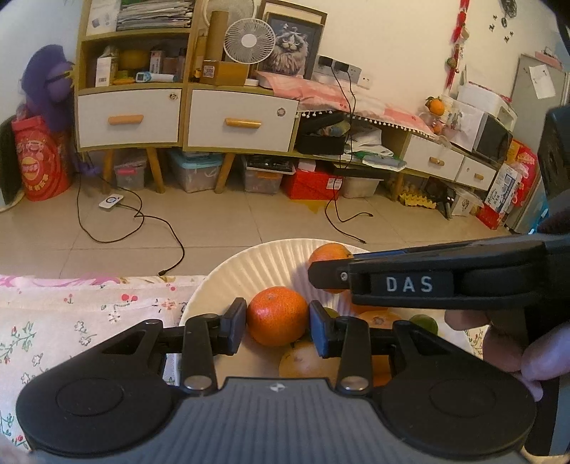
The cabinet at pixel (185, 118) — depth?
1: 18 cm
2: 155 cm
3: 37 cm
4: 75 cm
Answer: 4: 75 cm
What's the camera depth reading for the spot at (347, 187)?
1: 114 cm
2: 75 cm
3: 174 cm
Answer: 1: 114 cm
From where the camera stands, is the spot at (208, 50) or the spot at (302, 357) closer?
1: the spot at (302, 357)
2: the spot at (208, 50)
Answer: 1: the spot at (302, 357)
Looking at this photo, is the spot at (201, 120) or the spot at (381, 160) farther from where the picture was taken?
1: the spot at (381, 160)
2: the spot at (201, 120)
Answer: 1: the spot at (381, 160)
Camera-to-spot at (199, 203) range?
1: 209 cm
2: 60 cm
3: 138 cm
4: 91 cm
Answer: 4: 91 cm
